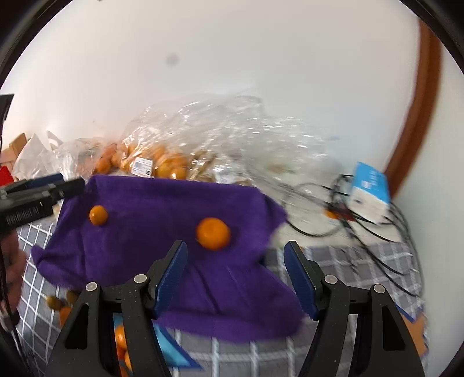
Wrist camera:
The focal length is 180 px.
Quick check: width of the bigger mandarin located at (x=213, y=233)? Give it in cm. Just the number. 4.4
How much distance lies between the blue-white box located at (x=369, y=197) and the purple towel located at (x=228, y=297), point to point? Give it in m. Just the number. 0.305
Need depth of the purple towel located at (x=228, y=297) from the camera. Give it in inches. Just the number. 7.3
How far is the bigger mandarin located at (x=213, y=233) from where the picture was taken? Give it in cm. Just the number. 21.5
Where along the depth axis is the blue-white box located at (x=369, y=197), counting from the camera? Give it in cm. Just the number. 27.4
